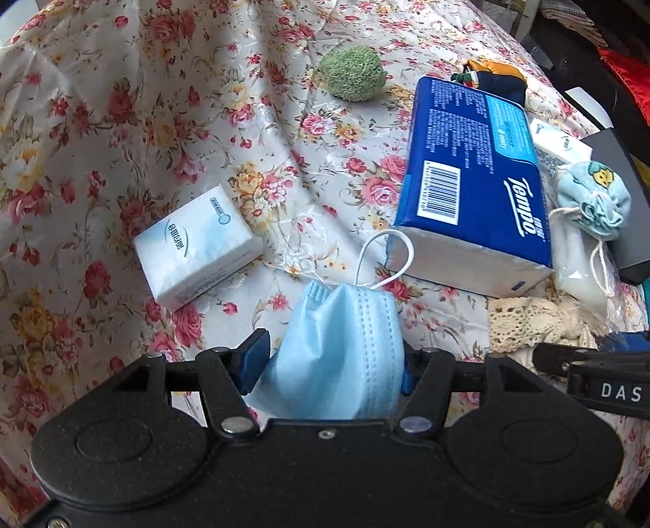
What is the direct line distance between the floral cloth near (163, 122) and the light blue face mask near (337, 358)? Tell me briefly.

Just about 7.7 inches.

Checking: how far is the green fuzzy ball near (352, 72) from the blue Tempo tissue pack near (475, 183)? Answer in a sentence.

I get 6.0 inches.

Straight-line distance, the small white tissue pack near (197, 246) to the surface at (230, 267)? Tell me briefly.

Just about 1.0 inches.

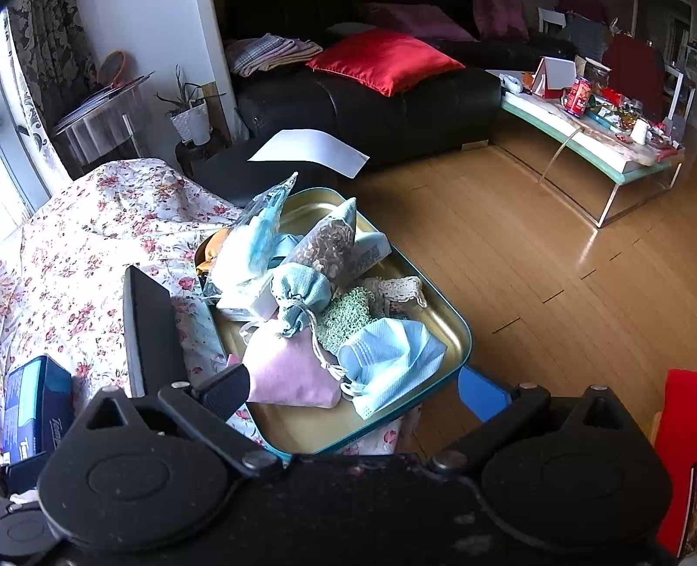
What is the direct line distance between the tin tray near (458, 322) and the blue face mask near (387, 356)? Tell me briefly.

Just about 3.5 inches.

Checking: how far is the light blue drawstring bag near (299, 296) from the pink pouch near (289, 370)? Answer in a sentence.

I get 2.2 inches.

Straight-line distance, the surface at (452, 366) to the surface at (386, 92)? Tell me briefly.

Just about 32.9 inches.

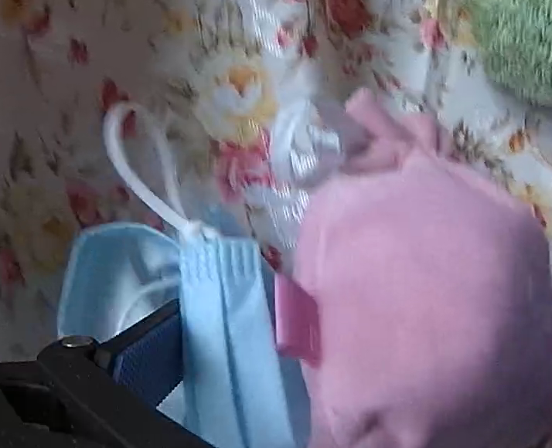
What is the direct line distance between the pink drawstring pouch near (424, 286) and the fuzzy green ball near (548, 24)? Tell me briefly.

Just about 3.8 inches.

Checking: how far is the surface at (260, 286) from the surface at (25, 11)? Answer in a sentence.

I get 3.5 inches.

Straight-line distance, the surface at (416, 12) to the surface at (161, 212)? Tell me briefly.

Just about 4.7 inches.

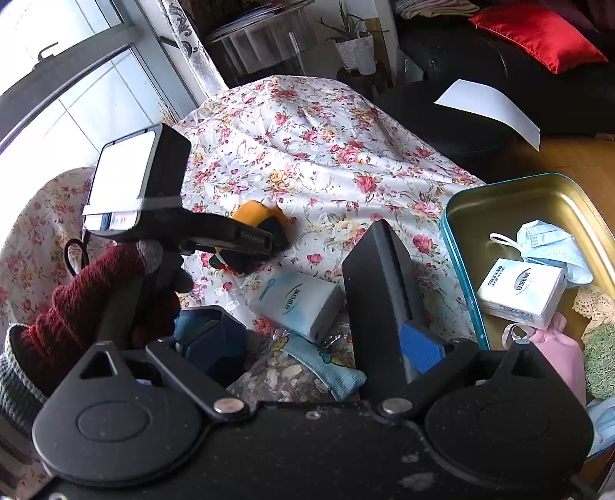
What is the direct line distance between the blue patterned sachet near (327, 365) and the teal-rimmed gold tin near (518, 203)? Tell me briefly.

Just about 10.5 inches.

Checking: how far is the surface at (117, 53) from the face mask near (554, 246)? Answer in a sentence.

I get 53.5 inches.

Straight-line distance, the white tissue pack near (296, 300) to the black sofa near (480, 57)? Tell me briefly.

Just about 32.5 inches.

